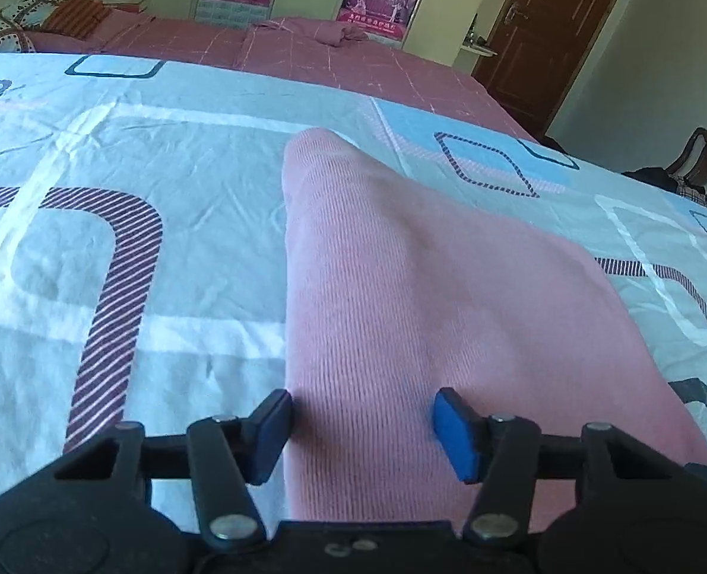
Query: How far away does pixel (561, 134) sit from the point where this was shot?
Result: It's about 125.5 inches away.
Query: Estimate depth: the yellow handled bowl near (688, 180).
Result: I'd need a view that shows the yellow handled bowl, and this one doesn't.
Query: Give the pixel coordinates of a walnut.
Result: I'd need a view that shows the walnut, and this one doesn't.
Query: Point to a pink ribbed garment, then give the depth in inches.
Result: (424, 297), 7.5 inches
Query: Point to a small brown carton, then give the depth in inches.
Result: No small brown carton in view, so I can't say.
Query: If I drew a straight line from pixel (370, 430) to pixel (183, 317), how long would it be?
Result: Just about 4.5 inches.
Query: Any brown door in view? Write 1 for yes and 0 for no.
Result: 1
